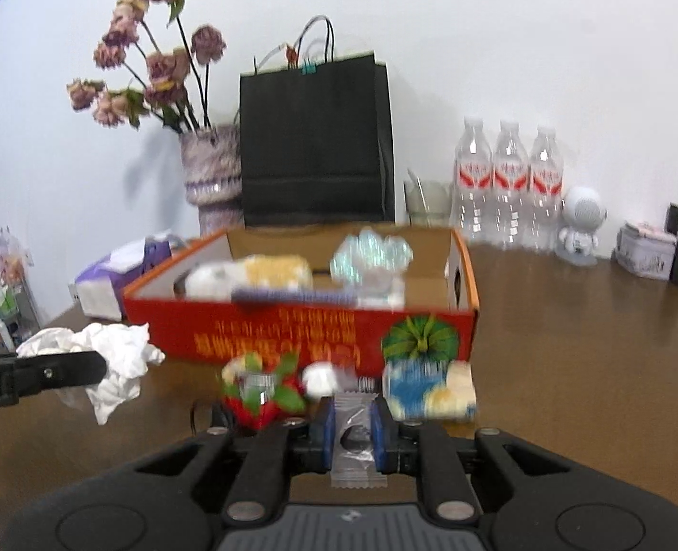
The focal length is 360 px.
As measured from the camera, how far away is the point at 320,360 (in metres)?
0.281

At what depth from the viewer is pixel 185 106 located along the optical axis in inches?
22.06

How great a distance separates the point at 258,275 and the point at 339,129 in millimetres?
295

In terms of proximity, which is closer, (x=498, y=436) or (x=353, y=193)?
(x=498, y=436)

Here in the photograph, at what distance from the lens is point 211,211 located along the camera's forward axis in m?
0.658

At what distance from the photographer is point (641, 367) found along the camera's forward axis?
250mm

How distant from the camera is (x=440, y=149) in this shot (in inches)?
23.46

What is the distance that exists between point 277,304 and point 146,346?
11.2cm

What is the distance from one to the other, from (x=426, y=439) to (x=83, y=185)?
1237mm

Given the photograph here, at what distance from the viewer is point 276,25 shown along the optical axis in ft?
1.903

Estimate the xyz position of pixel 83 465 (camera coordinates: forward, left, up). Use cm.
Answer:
(19.6, 20.6, -13.9)

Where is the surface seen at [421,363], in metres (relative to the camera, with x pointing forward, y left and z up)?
(0.255, -0.062, -0.065)

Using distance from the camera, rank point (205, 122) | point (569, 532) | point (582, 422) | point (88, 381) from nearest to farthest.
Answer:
1. point (569, 532)
2. point (88, 381)
3. point (582, 422)
4. point (205, 122)

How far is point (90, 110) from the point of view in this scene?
2.616ft

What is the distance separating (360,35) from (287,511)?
2.297 ft

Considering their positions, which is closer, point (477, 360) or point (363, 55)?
point (477, 360)

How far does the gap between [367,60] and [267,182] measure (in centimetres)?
26.7

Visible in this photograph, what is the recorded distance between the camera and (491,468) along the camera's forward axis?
2.68 inches

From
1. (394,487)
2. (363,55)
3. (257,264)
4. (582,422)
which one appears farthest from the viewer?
(363,55)

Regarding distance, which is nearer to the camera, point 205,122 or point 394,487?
point 394,487

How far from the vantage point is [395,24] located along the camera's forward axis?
52.4 centimetres

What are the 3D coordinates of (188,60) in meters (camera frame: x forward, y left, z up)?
(0.487, 0.255, 0.375)

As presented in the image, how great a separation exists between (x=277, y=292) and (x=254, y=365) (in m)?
0.059
